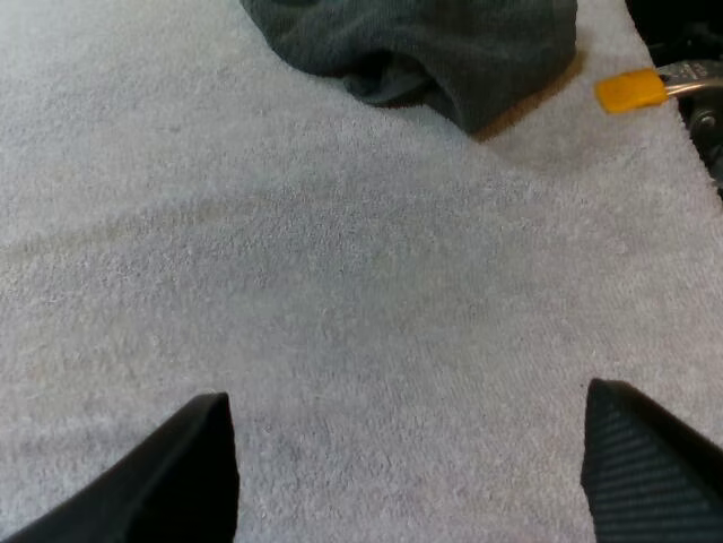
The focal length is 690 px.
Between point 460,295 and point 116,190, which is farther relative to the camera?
point 116,190

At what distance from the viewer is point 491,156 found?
0.386 m

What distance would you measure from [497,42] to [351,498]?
26.3cm

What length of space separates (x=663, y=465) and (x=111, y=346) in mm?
311

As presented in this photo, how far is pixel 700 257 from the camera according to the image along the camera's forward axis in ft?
1.062

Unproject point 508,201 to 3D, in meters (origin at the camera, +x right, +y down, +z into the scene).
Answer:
(0.073, -0.043, 0.364)

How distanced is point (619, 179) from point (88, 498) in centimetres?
33.3

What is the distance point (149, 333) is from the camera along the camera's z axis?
351 mm

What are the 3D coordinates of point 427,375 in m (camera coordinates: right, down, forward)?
(0.026, 0.042, 0.309)

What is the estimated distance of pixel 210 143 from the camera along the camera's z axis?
0.438m

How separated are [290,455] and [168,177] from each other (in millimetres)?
209

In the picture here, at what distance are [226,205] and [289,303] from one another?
88 mm

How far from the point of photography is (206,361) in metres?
0.334

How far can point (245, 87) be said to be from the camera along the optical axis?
468mm

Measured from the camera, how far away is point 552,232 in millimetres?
347

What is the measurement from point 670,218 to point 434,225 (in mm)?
115

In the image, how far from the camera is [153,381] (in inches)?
13.09

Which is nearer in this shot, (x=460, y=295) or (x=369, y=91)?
(x=460, y=295)

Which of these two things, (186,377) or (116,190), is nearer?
(186,377)

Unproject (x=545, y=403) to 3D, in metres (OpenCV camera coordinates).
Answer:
(0.074, 0.051, 0.292)

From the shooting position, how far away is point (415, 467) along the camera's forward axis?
284 millimetres
